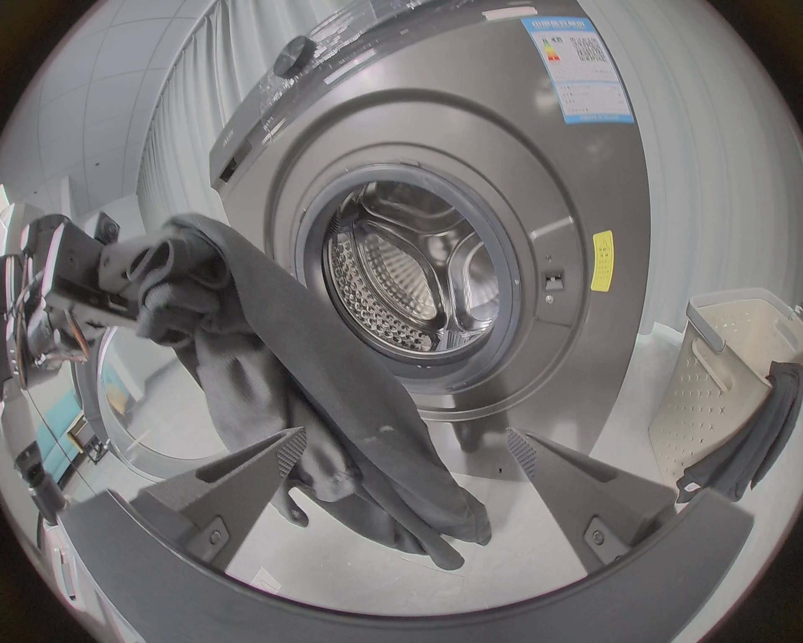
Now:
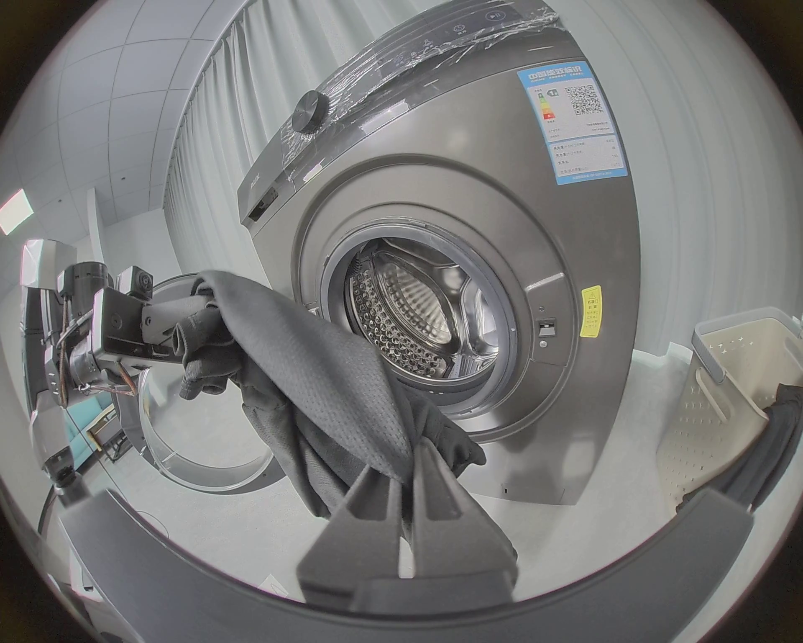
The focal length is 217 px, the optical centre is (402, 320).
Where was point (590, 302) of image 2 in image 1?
[602, 250]
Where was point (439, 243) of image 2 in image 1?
[434, 184]
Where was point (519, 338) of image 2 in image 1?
[522, 293]
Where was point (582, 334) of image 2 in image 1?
[593, 287]
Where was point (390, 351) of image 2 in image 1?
[372, 326]
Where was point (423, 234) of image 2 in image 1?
[415, 175]
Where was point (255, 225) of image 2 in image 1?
[226, 187]
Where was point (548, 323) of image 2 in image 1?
[555, 275]
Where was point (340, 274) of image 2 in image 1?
[318, 233]
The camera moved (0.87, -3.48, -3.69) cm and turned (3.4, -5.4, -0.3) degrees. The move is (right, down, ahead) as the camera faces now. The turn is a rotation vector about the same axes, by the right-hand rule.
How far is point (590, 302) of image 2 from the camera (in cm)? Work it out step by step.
Match in image 1: (602, 250)
Lens distortion: too large to triangulate
Depth by eye ≈ 16.8 cm
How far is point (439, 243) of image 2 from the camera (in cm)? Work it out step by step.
Match in image 1: (434, 184)
Lens distortion: too large to triangulate
Depth by eye ≈ 22.4 cm
